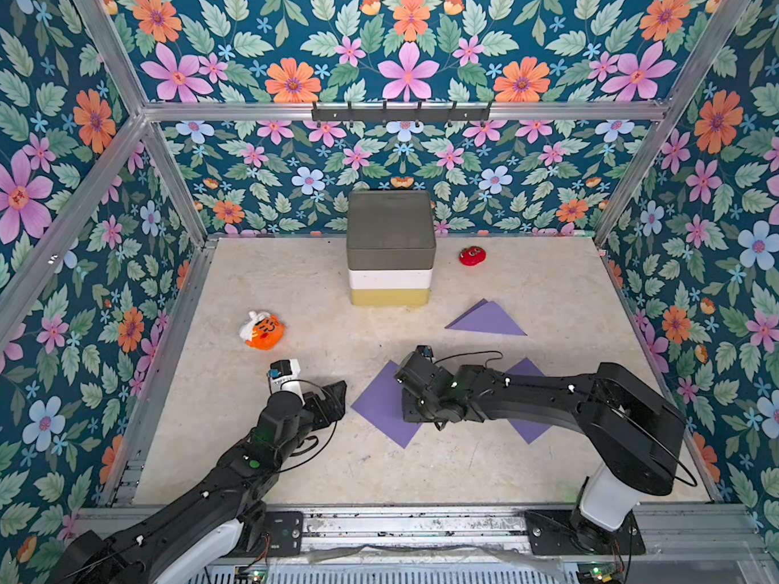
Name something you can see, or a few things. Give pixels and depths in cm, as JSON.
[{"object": "orange tiger plush toy", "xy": [262, 331], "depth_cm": 96.4}, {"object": "grey white yellow stacked box", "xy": [392, 234], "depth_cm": 118.9}, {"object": "small red toy", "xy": [471, 257], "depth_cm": 113.9}]
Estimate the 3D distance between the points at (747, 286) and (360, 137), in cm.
85.3
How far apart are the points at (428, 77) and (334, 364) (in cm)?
67.4
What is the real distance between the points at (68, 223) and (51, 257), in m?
0.070
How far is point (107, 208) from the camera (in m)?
0.875
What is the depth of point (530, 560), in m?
0.724
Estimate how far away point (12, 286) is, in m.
0.625
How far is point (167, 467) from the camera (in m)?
0.833
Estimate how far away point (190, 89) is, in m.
0.924
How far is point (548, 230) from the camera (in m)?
1.262
